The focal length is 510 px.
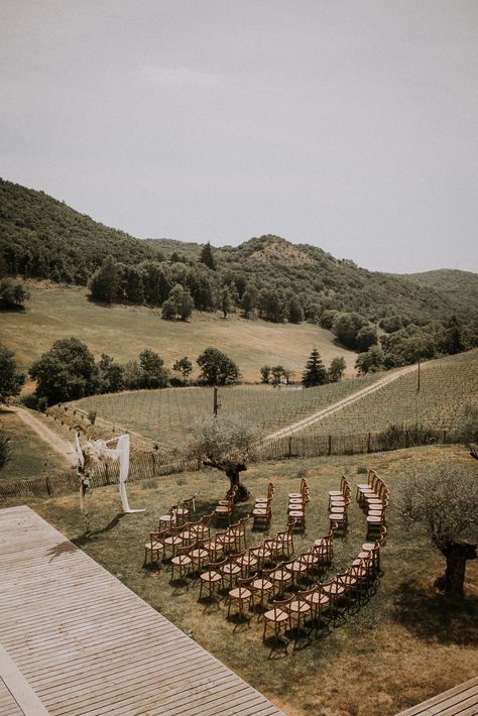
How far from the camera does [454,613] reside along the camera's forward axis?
534 inches

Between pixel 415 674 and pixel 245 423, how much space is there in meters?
13.1

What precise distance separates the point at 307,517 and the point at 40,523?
10.7 meters

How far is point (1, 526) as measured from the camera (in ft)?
66.2

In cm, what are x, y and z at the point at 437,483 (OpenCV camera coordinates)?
(565, 358, 1466)

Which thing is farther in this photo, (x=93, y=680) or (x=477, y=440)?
(x=477, y=440)

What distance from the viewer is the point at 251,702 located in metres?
10.3

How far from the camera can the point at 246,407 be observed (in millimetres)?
63344

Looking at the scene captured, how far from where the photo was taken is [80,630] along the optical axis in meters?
13.0

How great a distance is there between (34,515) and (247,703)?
14.2 meters

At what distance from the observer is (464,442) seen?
3116cm

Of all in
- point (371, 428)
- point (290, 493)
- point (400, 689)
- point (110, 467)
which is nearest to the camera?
point (400, 689)

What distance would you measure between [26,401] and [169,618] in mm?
64589

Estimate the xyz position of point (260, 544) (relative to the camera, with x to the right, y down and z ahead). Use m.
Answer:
(0.78, 6.69, 18.50)

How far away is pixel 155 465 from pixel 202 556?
44.6 ft

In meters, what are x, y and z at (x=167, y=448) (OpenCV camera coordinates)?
(-6.20, 7.88, 44.88)

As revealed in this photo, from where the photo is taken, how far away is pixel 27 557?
17359 mm

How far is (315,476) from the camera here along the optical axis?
1088 inches

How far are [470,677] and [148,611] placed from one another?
795 centimetres

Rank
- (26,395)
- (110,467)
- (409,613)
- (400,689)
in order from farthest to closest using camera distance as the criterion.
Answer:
(26,395)
(110,467)
(409,613)
(400,689)

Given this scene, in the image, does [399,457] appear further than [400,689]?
Yes

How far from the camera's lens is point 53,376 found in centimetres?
7244

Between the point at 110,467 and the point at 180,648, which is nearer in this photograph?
the point at 180,648
